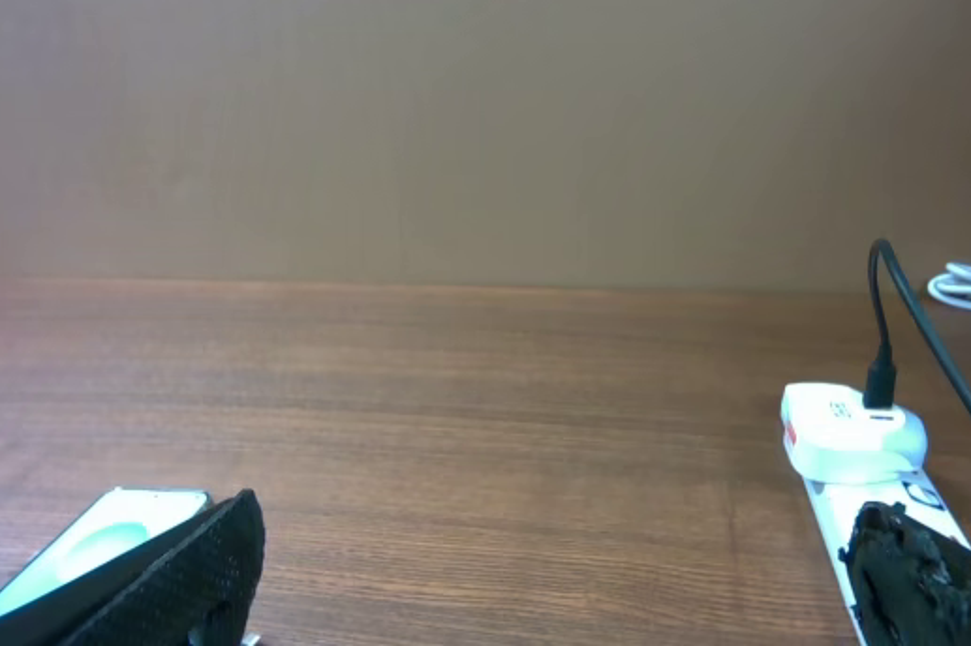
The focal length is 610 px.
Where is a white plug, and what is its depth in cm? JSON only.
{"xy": [853, 446], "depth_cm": 32.7}
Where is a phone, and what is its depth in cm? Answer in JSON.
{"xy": [132, 515], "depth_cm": 34.4}
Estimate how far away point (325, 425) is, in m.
0.433
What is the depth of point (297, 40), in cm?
56.6
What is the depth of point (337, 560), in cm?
32.2
